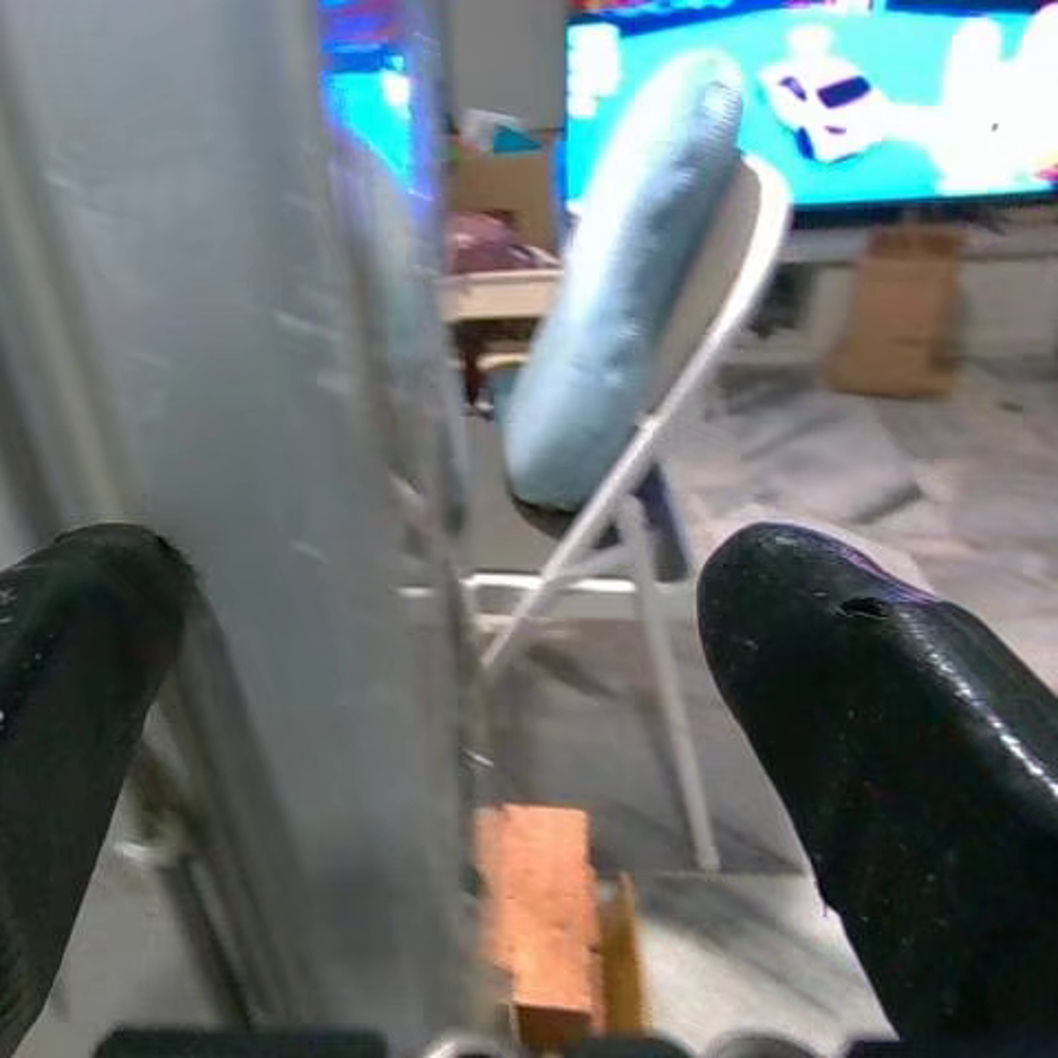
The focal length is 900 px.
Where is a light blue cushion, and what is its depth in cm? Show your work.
Position in the image: (571, 408)
Edge pixels: (520, 496), (729, 61)
Size in the image = sqrt((729 - 520)^2 + (496 - 61)^2) = 483 px
True size: about 44.0 cm
Depth = focal length * true size / size in the image = 900 * 44.0 / 483 = 82.0 cm
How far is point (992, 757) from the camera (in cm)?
6.2
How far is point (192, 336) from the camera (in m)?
0.089
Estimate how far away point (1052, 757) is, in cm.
6.1
